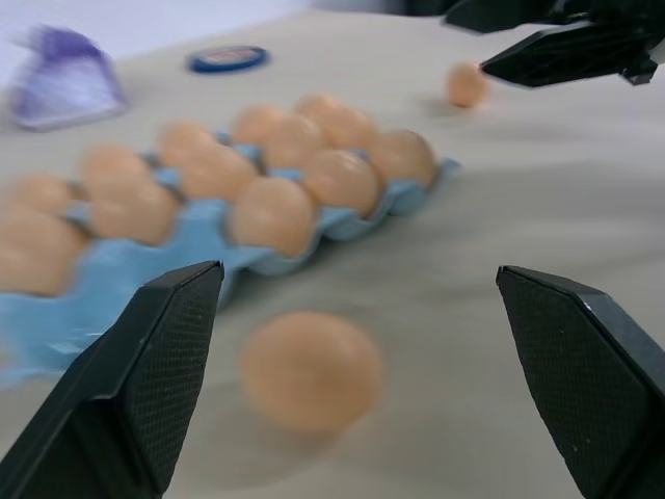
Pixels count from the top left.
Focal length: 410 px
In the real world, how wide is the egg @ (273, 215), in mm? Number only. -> 42
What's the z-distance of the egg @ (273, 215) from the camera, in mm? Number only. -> 204
